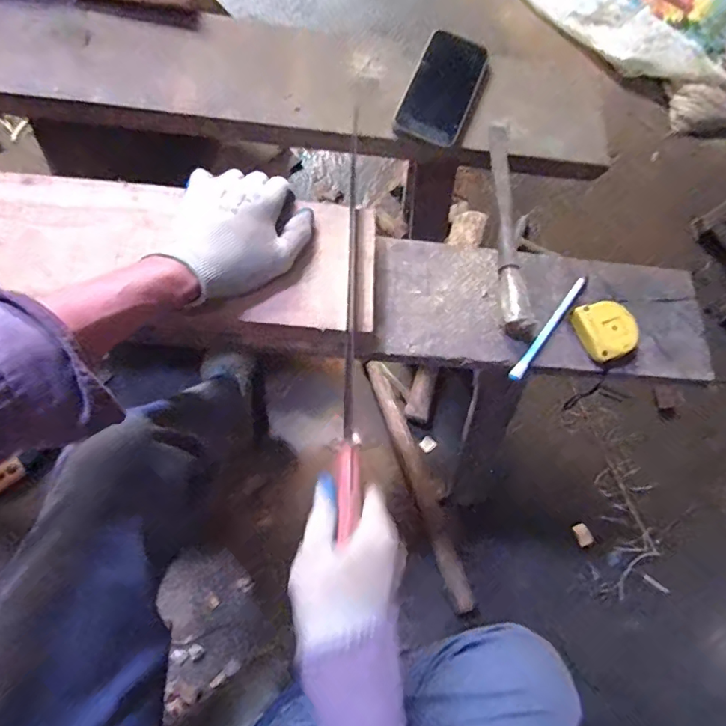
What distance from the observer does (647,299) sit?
0.537m

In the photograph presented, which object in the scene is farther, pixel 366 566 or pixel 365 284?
pixel 365 284

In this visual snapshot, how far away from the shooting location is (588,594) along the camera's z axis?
33.76 inches

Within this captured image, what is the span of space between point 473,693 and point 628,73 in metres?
1.476

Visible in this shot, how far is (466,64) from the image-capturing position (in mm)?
586

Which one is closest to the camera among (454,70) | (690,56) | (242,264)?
(242,264)

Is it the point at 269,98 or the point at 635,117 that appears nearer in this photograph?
the point at 269,98

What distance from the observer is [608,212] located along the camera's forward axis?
1.296m

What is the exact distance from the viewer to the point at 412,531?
0.880 meters

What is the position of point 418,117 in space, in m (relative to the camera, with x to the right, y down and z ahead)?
(0.064, -0.280, 0.555)

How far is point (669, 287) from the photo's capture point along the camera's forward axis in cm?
54.2

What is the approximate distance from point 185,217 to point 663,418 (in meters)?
0.982

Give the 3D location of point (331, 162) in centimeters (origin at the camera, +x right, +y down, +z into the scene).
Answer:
(-7.2, -45.8, 110.7)

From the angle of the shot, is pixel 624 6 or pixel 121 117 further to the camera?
pixel 624 6

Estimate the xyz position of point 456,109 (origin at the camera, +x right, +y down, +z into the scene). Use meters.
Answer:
(0.110, -0.296, 0.568)

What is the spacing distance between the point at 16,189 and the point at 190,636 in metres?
0.686

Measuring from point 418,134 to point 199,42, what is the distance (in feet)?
0.904

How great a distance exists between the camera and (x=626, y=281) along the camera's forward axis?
54.2 cm

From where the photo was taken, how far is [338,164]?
1111 mm

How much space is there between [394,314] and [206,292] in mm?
182

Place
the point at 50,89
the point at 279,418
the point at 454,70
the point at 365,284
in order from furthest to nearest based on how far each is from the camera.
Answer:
the point at 279,418 → the point at 454,70 → the point at 50,89 → the point at 365,284

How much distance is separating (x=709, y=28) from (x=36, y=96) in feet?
5.141

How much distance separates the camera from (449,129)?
55.9 centimetres
